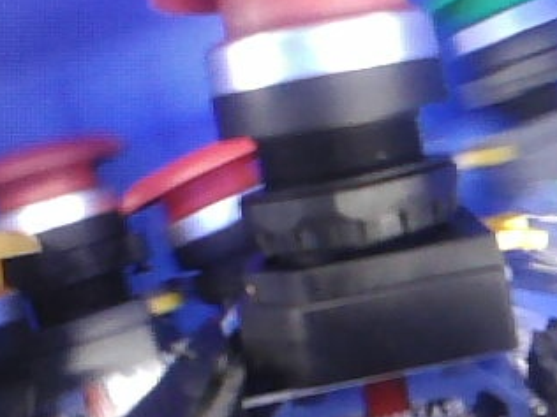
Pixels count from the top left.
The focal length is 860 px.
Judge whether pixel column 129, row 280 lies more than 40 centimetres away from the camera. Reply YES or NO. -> NO
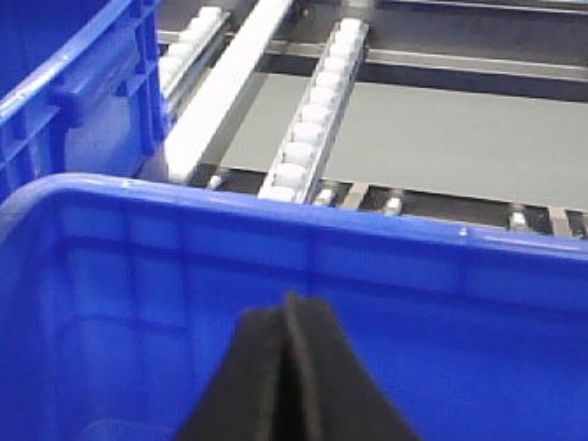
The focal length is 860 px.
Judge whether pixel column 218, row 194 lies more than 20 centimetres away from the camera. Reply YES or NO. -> YES
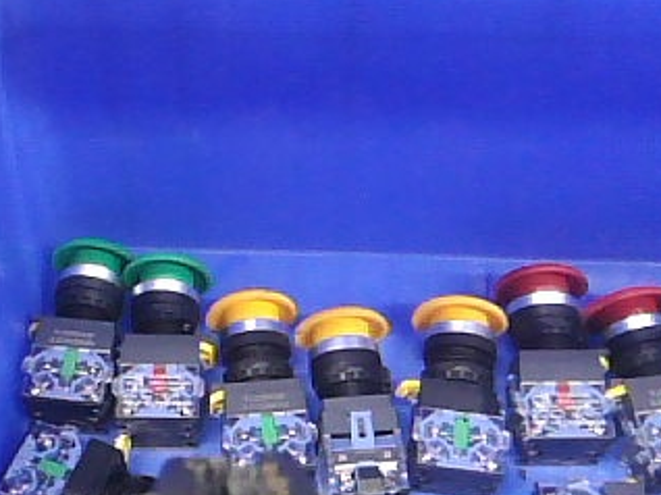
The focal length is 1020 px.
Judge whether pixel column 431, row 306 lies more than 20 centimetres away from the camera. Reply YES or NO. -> YES
